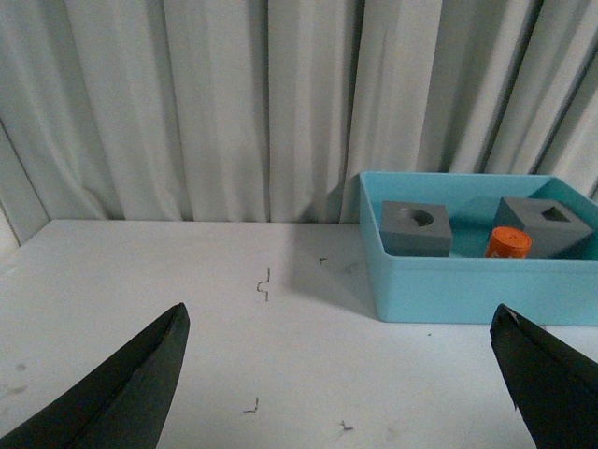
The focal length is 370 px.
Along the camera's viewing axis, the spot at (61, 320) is 0.45 metres out.
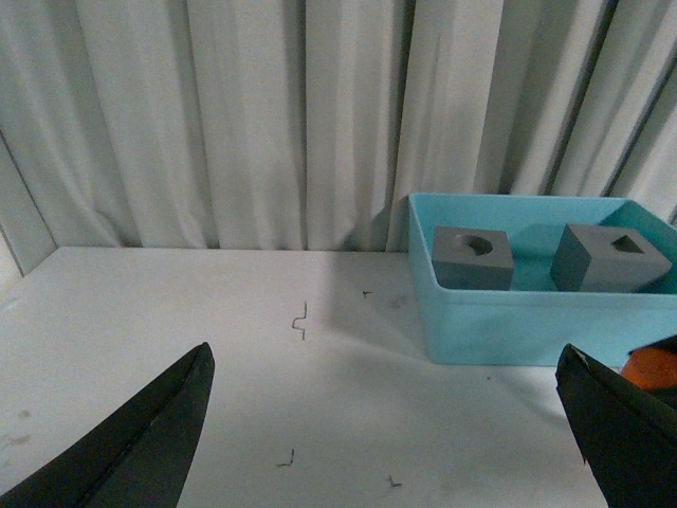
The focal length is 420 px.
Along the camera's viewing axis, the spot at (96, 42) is 0.47 metres out.
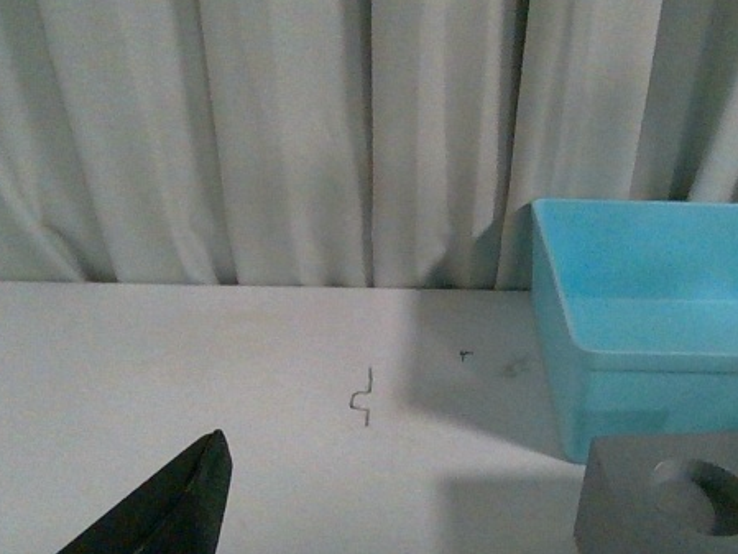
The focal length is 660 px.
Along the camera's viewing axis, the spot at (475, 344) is 0.56 metres out.
